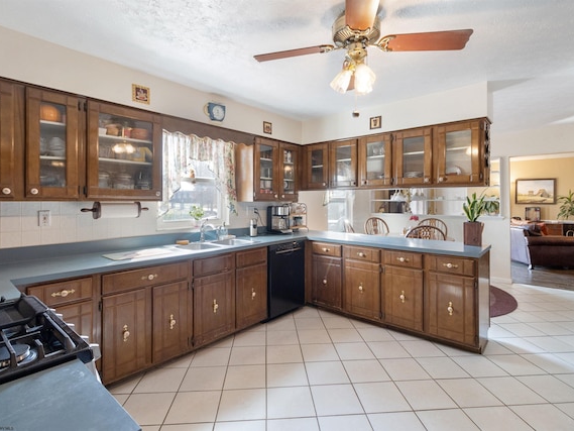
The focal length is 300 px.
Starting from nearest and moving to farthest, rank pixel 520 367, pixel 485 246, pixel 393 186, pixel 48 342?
pixel 48 342 → pixel 520 367 → pixel 485 246 → pixel 393 186

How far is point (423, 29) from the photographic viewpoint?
203cm

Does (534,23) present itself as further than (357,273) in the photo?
No

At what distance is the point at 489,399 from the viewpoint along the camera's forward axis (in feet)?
6.48

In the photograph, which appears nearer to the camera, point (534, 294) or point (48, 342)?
point (48, 342)

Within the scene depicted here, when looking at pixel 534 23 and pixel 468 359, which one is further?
pixel 468 359

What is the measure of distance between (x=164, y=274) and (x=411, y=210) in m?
4.08

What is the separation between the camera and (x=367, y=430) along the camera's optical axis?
1.73m

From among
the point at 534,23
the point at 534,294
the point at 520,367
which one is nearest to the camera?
the point at 534,23

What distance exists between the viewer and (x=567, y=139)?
15.1 ft

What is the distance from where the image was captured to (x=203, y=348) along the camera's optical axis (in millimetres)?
2720

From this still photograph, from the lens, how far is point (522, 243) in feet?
19.6

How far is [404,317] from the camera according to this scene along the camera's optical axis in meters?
2.94

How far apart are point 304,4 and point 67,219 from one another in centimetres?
233

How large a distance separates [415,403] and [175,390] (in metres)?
1.64

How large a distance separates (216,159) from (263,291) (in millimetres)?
1563

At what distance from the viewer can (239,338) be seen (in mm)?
2925

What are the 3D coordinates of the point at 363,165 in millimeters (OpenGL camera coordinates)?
(947, 620, -3676)

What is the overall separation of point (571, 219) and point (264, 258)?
355 inches

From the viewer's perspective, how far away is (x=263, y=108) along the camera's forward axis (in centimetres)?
374

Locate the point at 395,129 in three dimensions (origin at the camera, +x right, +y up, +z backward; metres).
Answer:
(1.26, 0.99, -3.44)

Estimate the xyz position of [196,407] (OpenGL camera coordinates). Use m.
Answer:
(-0.58, -1.24, -1.94)

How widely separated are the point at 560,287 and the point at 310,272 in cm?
402
